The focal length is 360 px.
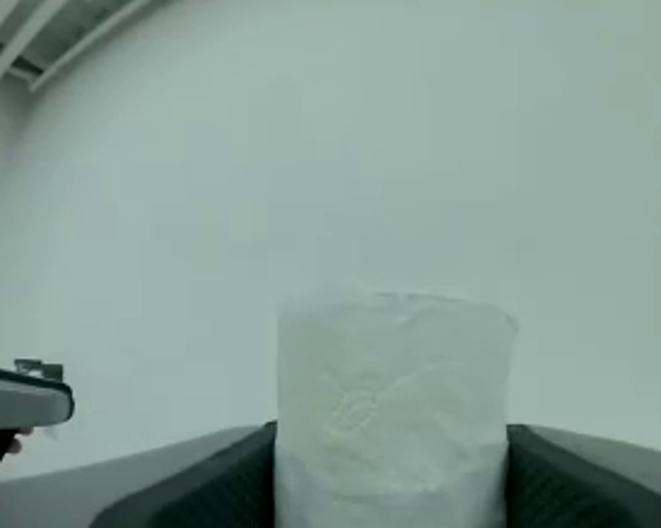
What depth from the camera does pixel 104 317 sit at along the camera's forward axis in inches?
38.24

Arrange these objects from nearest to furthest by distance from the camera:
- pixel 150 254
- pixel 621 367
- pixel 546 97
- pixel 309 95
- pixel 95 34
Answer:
1. pixel 621 367
2. pixel 546 97
3. pixel 309 95
4. pixel 150 254
5. pixel 95 34

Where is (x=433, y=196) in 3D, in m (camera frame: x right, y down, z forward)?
(0.174, -0.116, 0.596)

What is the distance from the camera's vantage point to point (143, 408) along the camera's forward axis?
2.699 feet

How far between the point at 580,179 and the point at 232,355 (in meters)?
0.710

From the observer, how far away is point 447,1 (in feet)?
2.223

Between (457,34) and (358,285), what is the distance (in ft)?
1.835

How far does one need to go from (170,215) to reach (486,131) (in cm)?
77.1

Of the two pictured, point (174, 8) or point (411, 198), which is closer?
point (411, 198)

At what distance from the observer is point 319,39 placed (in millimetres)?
821

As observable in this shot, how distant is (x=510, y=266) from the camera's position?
514 mm

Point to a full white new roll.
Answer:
(392, 490)

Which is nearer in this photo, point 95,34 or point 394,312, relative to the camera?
point 394,312

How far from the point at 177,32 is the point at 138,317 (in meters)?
1.028

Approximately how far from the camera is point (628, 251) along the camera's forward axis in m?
0.433

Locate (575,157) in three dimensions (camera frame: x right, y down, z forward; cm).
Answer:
(39.5, -17.2, 49.5)

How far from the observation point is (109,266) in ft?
3.296

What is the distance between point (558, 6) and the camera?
553mm
